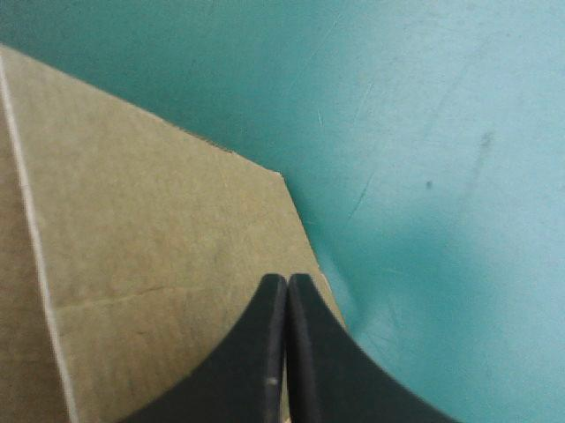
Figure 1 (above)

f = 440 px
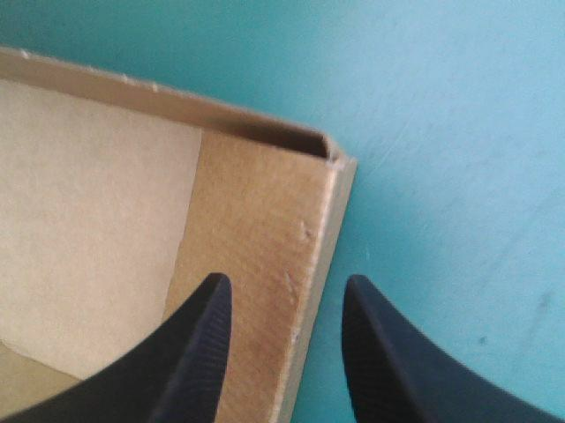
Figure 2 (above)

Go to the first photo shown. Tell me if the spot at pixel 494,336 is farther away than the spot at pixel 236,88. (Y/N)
N.
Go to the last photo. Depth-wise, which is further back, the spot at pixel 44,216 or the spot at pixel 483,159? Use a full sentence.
Of the two, the spot at pixel 44,216 and the spot at pixel 483,159, the farther is the spot at pixel 44,216.
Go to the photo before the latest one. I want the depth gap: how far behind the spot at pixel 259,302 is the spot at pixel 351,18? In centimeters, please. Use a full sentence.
Taking the spot at pixel 259,302 as the reference, the spot at pixel 351,18 is farther away by 17cm.
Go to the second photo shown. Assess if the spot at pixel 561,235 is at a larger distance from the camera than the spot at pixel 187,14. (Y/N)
N.
